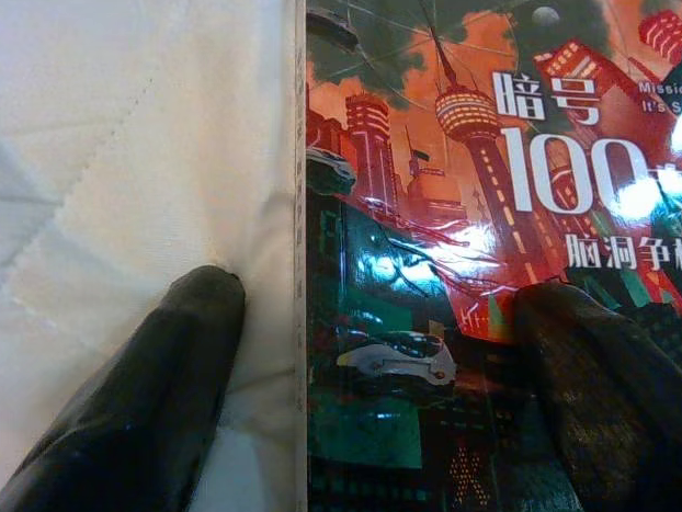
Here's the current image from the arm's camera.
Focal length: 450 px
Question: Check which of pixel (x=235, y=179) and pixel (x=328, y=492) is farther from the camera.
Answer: pixel (x=235, y=179)

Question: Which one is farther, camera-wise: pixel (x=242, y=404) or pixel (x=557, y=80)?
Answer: pixel (x=557, y=80)

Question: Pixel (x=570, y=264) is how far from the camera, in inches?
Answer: 4.2 in

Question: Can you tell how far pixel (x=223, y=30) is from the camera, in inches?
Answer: 4.6 in

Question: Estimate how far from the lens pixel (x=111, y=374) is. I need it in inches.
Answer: 2.5 in

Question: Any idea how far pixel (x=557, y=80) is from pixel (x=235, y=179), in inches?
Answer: 3.6 in

